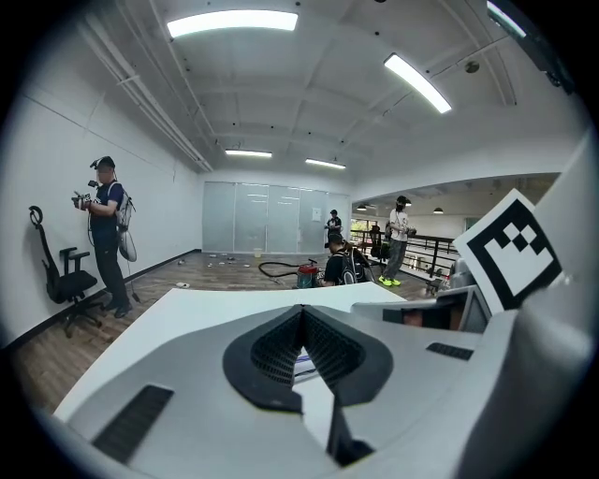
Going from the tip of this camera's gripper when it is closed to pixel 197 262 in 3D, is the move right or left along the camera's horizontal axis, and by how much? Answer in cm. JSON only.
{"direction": "left", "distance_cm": 245.0}

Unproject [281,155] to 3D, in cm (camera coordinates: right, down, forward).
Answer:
(-65.2, -282.4, 440.2)

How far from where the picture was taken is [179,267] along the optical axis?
2456mm

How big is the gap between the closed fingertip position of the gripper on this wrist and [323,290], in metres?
0.481

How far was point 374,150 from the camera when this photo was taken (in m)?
3.757

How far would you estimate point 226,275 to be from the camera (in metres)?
2.414

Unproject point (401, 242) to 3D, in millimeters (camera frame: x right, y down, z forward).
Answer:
(1722, 74, 2103)

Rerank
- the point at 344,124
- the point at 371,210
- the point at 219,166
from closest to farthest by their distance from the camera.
the point at 344,124 → the point at 219,166 → the point at 371,210

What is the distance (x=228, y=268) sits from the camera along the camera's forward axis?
2.795 meters

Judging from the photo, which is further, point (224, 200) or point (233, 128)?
point (224, 200)

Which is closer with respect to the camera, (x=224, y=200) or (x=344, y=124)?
(x=344, y=124)

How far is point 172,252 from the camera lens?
2.732 metres

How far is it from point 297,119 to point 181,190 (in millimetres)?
3453

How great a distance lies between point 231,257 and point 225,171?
278.1 cm

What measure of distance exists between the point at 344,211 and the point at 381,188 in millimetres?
1651

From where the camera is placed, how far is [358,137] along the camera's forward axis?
333.5 centimetres

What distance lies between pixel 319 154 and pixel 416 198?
154.86 inches

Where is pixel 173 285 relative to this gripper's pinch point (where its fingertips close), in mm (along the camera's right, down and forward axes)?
(-1941, 672, 1563)

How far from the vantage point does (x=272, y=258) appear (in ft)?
12.926

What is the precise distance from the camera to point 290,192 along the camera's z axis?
15.022 ft

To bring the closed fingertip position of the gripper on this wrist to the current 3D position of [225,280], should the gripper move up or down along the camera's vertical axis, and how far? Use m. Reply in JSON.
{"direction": "down", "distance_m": 0.664}

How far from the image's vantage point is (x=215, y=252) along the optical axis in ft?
13.491

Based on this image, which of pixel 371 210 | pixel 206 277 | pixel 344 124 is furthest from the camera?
pixel 371 210

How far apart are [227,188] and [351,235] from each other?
185.10 inches

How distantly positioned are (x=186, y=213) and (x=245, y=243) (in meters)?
1.954

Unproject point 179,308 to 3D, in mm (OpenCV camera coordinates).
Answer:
(-363, 210, 322)

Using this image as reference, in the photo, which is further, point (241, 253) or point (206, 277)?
point (241, 253)
